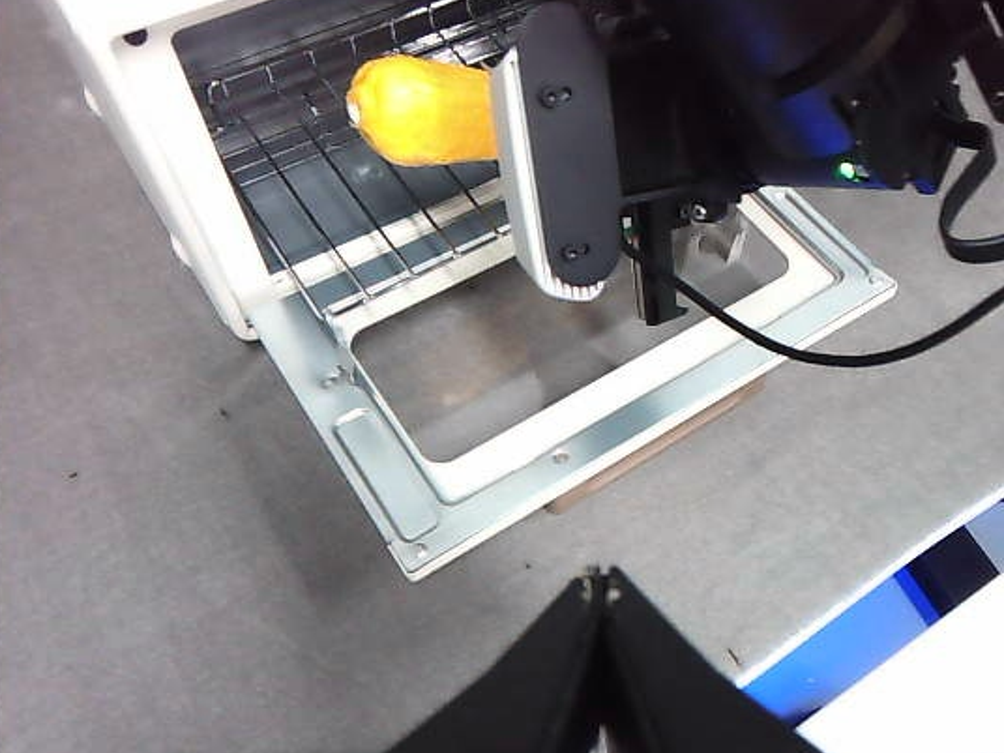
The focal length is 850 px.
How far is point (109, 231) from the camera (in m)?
0.483
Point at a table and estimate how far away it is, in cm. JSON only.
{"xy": [154, 517], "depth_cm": 40.4}
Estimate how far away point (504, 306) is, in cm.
47.9
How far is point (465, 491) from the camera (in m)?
0.374
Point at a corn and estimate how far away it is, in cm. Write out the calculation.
Location: (418, 109)
Edges: (422, 59), (422, 165)
Span in pixels = 165 - 59 = 106 px
Actual span ~ 3.6 cm
Depth = focal length * actual span / span in pixels = 850 * 3.6 / 106 = 28.9 cm
